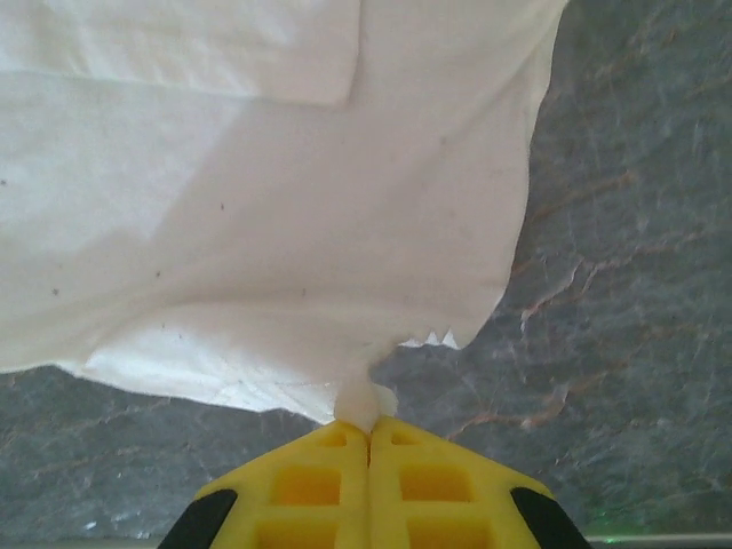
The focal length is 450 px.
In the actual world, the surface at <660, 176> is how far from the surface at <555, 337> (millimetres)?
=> 90mm
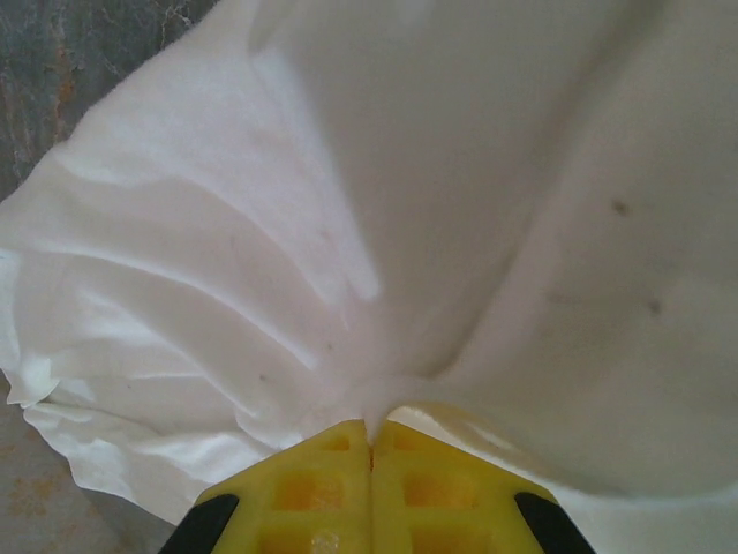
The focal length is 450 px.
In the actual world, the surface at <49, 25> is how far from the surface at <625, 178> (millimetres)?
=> 171mm
